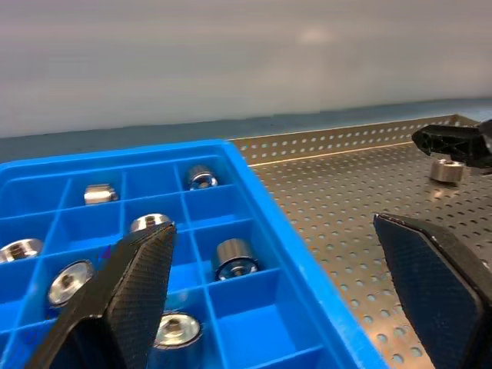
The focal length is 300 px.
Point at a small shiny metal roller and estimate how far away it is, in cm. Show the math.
Pixel: (98, 194)
Opposite edges: (85, 195), (114, 191)
Size in the image = √((114 − 85)² + (195 − 191)²) = 29 px
Actual size ≈ 2.6 cm
Distance from the camera = focal length × actual size / size in the image = 300 × 2.6 / 29 = 26.9 cm
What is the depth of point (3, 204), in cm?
25.8
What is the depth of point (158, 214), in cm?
26.3
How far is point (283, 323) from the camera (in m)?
0.21
